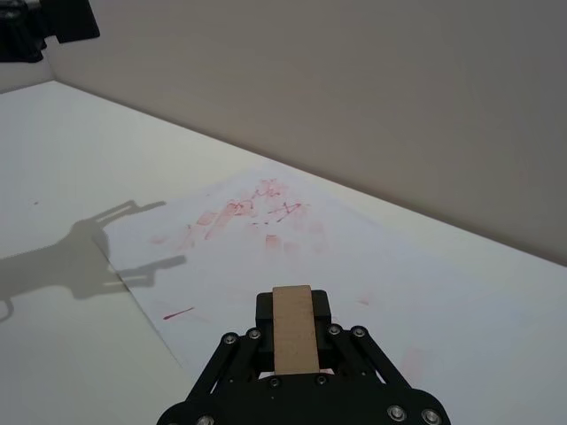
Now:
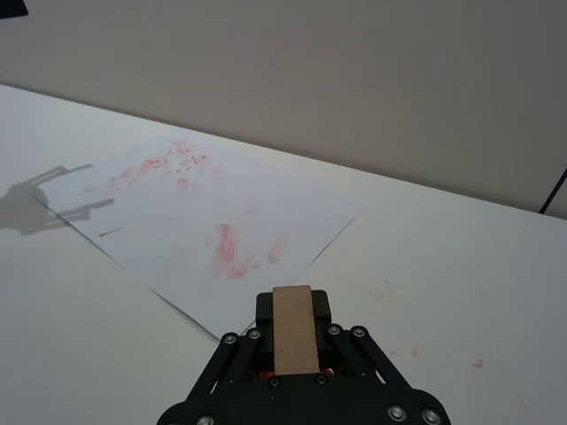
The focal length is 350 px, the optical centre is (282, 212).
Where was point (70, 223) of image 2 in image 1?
[130, 290]
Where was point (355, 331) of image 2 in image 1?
on the gripper
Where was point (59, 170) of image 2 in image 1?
[129, 206]
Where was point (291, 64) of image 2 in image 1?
[436, 96]
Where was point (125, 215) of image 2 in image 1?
[197, 285]
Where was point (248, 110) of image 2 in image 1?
[360, 148]
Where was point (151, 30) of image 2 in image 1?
[250, 44]
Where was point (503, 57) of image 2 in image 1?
out of view
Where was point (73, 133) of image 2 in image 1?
[151, 158]
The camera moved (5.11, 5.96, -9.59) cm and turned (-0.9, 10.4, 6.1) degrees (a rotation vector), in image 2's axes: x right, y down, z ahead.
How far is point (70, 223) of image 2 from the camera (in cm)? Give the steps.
In image 1: (130, 290)
Lens distortion: small
With the camera's turn undone = (130, 290) rotated by (0.9, -10.4, -6.1) degrees = (58, 313)
Disparity in y = 313 − 223 = 90 px
Pixels from centre = 313 − 212 = 101 px
Depth = (focal length × move down − pixels from centre × move ahead) ÷ disparity = (350 × 5.96 − 101 × (-9.59)) ÷ 90 = (2086 − (-968.59)) ÷ 90 = 3054.59 ÷ 90 = 33.9 cm
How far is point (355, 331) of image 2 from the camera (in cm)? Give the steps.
In image 1: it moves with the camera, so can't triangulate
Depth ≈ 14.2 cm
